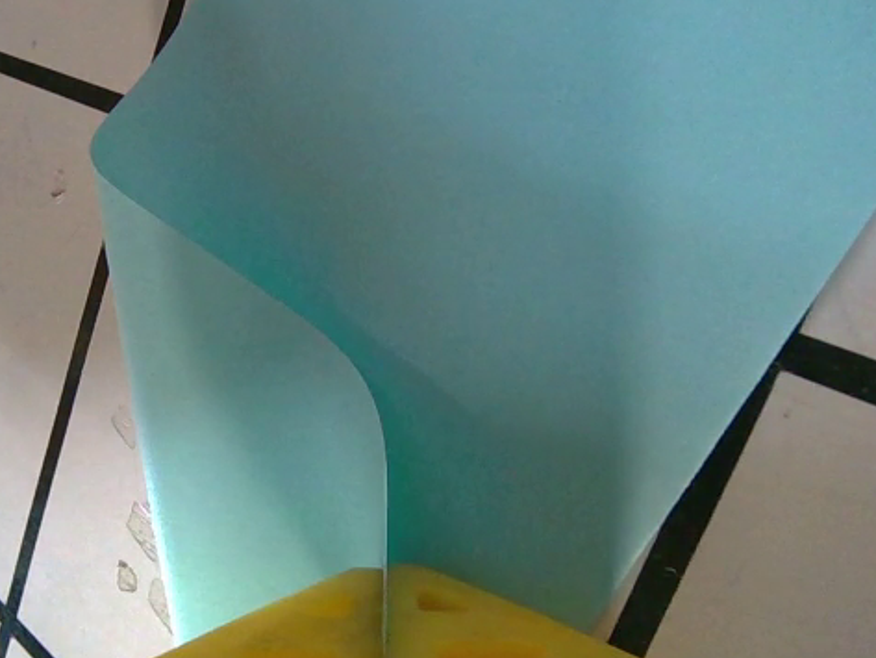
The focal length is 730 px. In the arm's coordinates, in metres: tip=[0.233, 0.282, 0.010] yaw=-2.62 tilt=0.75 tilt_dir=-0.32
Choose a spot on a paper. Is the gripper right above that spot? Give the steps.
Paper: pixel (517, 164)
Where the gripper would land: (394, 603)
Error right in the image ≈ 0.019 m
Error up in the image ≈ 0.054 m
Image right, in the arm's axes = (cos(yaw), sin(yaw)) = (cos(-2.62), sin(-2.62)) = (-0.867, -0.498)
Image up, in the arm's axes = (-sin(yaw), cos(yaw)) = (0.498, -0.867)
Move = error right · image right + error up · image up = 0.019 · (-0.867, -0.498) + 0.054 · (0.498, -0.867) = (0.010, -0.056) m
New position = tip + move = (0.233, 0.282) + (0.010, -0.056) = (0.243, 0.226) m
Length of the move = √(0.010² + (-0.056)²) = 0.057 m
Lined up (within 0.02 m)? 0.057 ≥ 0.02, so no
